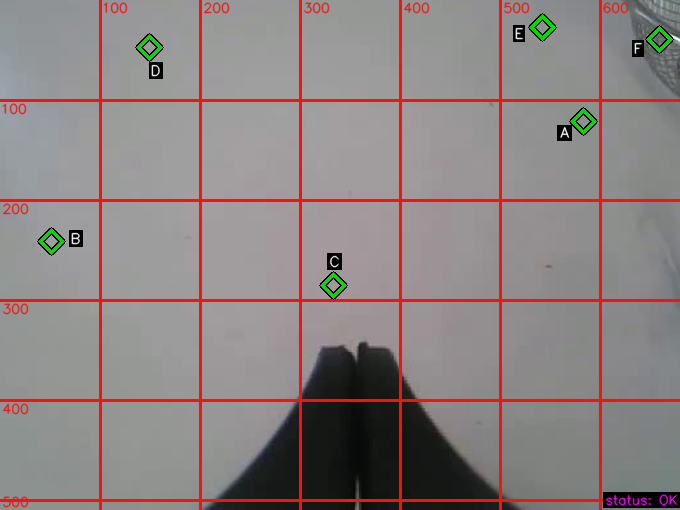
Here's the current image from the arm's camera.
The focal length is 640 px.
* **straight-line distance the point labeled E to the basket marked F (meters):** 0.149
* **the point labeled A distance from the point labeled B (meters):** 0.300
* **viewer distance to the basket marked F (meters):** 0.328
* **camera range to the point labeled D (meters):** 0.456
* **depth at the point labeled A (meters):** 0.375
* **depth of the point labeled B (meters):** 0.311
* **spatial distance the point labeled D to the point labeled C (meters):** 0.272
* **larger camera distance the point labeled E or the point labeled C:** point labeled E
